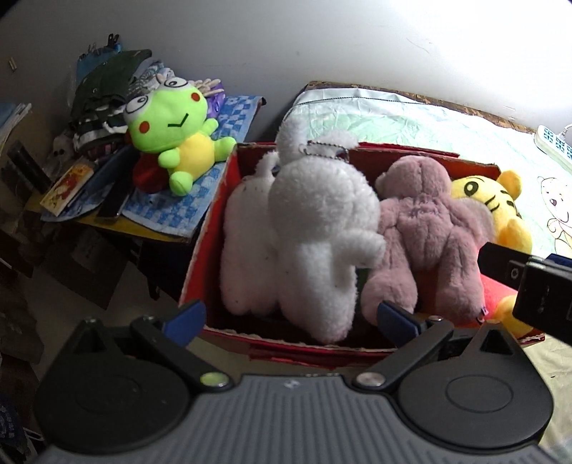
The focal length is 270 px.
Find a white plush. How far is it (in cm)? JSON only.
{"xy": [249, 250], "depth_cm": 21.0}
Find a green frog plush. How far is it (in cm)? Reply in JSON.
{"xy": [167, 123], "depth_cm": 34.4}
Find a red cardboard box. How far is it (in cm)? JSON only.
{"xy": [201, 282], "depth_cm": 20.4}
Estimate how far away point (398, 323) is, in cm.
10.6
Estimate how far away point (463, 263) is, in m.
0.165
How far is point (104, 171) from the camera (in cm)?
45.4
